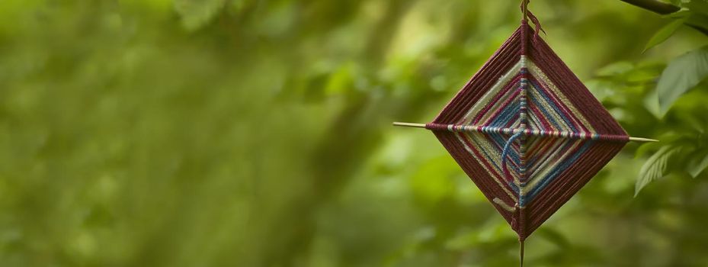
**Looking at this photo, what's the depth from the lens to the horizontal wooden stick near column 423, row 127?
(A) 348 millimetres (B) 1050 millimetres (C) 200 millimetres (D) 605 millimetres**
(B) 1050 millimetres

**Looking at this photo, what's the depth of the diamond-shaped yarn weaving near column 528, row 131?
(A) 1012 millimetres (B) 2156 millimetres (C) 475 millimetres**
(A) 1012 millimetres

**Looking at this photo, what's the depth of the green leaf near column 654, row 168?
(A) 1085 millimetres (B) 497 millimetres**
(A) 1085 millimetres

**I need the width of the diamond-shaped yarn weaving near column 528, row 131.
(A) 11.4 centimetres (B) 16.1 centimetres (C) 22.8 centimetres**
(B) 16.1 centimetres

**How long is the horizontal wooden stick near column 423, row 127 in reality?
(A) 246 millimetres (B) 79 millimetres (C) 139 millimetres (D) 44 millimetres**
(A) 246 millimetres

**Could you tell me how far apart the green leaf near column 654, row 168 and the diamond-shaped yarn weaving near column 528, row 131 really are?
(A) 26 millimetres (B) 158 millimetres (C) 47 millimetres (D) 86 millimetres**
(B) 158 millimetres

